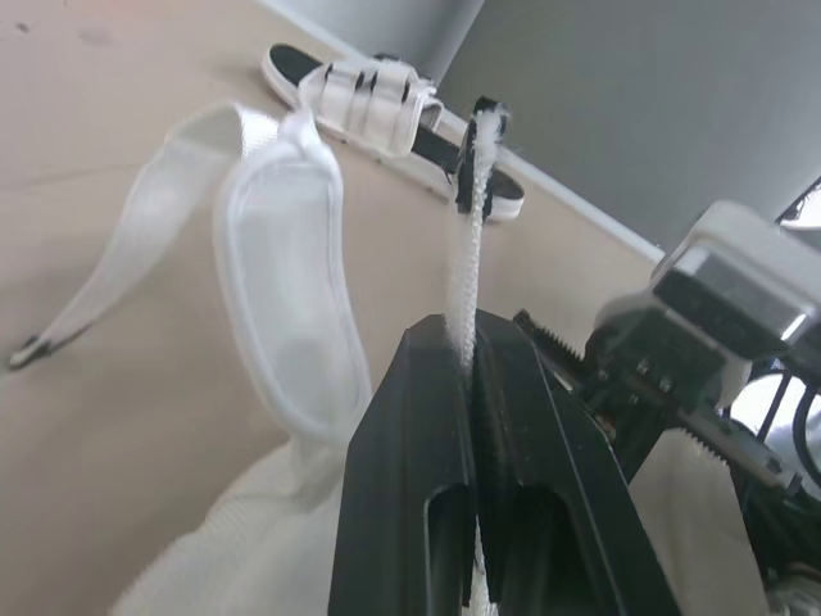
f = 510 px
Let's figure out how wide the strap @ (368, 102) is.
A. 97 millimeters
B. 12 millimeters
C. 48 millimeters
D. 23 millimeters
A. 97 millimeters
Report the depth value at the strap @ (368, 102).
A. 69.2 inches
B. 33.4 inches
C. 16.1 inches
C. 16.1 inches
